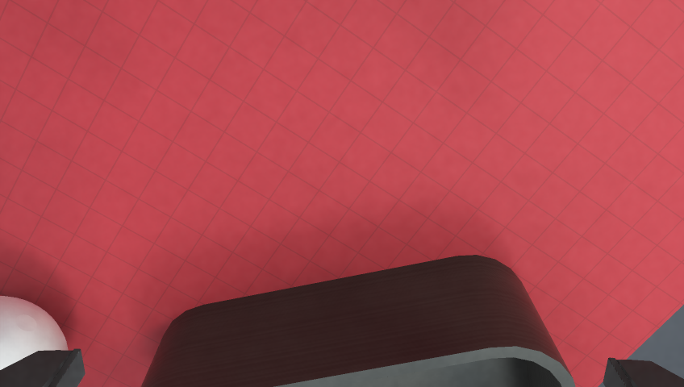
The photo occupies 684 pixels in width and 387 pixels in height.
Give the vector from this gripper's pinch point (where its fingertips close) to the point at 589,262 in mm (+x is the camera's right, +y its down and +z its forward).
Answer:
(71, -9, 75)

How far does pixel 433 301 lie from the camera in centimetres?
15.7

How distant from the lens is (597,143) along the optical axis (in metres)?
0.162

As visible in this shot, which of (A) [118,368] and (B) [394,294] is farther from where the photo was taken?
(A) [118,368]

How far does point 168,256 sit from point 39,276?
38 mm

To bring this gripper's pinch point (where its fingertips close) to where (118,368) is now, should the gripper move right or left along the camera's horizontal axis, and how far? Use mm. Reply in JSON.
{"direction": "left", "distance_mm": 69}

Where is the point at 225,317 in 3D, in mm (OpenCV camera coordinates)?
(-33, 35, 172)

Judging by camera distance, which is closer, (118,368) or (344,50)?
(344,50)

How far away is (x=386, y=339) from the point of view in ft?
0.481

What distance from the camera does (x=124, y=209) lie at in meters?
0.169

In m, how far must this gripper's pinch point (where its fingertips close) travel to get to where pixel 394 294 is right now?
0.064

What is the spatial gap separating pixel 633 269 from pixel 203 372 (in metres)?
0.124

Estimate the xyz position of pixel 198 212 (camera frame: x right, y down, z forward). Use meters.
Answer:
(-0.040, 0.005, 0.169)

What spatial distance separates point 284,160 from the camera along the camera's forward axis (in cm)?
16.3

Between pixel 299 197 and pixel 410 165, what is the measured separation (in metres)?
0.032

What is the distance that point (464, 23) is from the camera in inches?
5.90

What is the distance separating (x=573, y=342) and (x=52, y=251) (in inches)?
6.15

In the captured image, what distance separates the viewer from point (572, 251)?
175mm

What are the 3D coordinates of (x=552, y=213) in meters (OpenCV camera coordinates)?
(0.058, 0.005, 0.170)

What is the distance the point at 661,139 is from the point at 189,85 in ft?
0.407

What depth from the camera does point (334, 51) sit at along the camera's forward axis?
0.152 m

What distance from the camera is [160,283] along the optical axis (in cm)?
17.8

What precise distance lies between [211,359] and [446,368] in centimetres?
7.3
